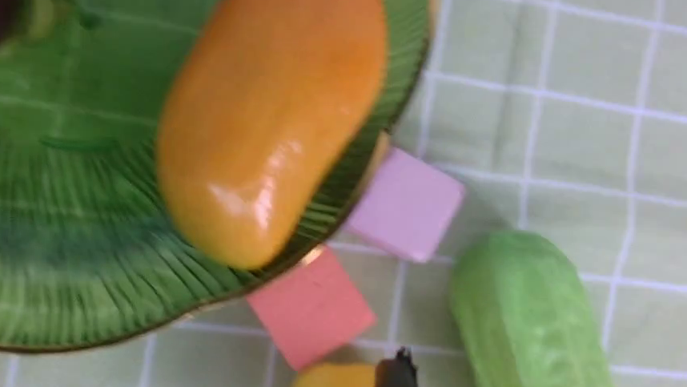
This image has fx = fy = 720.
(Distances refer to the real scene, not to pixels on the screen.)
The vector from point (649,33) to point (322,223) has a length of 177 millimeters.
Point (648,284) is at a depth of 323 millimeters.
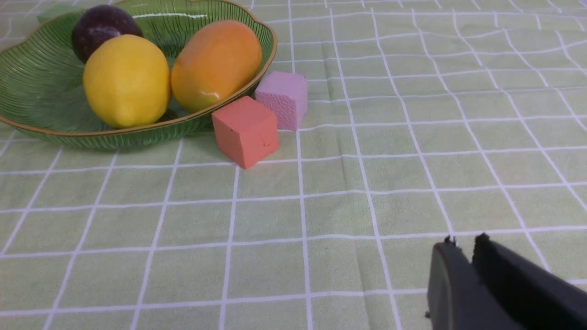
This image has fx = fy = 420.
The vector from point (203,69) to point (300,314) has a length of 209 millimeters.
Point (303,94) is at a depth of 360 millimeters.
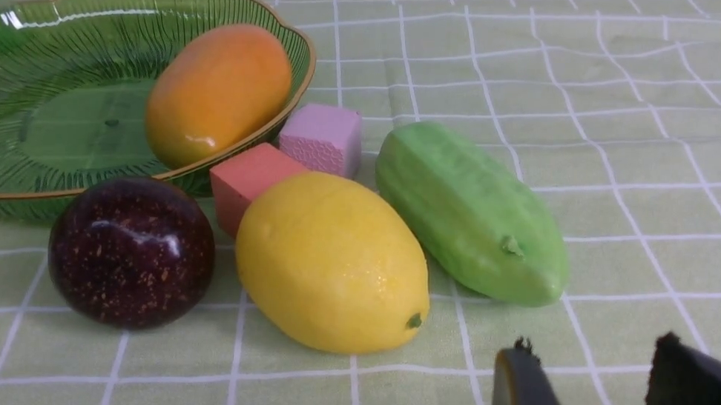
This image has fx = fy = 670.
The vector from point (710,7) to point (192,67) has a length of 450 millimeters.
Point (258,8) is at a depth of 464 millimeters.
